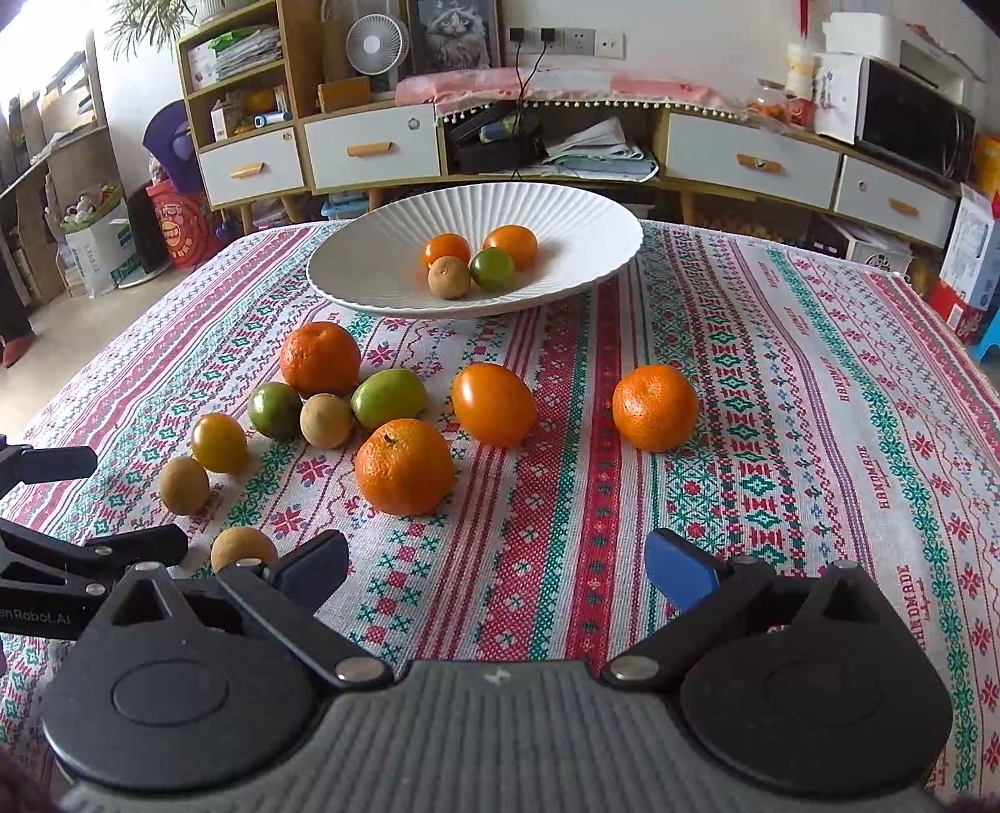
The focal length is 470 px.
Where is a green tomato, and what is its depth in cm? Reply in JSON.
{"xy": [494, 272], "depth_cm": 26.9}
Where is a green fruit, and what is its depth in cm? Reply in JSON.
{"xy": [394, 393], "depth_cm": 19.8}
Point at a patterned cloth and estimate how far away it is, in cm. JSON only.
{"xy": [845, 436], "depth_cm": 18.6}
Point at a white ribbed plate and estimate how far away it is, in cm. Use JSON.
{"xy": [369, 266], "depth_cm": 28.9}
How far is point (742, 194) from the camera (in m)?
0.927
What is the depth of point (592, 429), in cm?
20.6
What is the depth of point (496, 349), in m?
0.243
